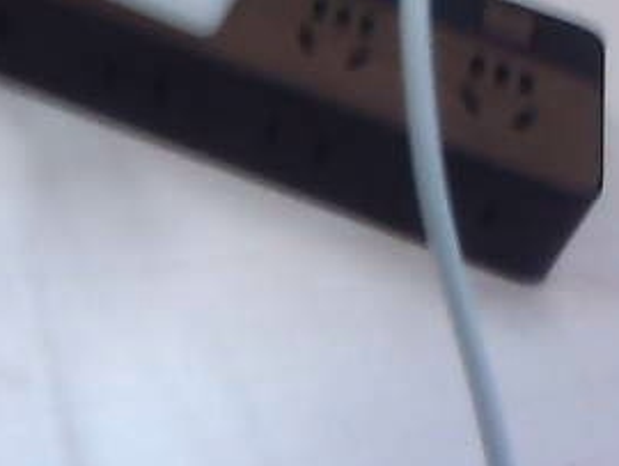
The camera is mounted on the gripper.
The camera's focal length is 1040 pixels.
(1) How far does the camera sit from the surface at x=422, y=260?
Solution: About 26.2 centimetres.
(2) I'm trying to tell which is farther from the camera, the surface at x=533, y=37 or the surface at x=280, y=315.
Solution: My answer is the surface at x=533, y=37.
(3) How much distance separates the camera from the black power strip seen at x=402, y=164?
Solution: Approximately 25.0 centimetres.
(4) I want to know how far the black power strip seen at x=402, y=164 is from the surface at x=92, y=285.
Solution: My estimate is 7.8 centimetres.
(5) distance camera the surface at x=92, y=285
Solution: Maybe 22.8 centimetres.
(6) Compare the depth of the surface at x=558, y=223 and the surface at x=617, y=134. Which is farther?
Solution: The surface at x=617, y=134 is farther.
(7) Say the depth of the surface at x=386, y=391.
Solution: The camera is 23.5 centimetres from the surface at x=386, y=391.
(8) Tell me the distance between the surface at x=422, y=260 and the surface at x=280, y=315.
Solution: That's roughly 4.3 centimetres.
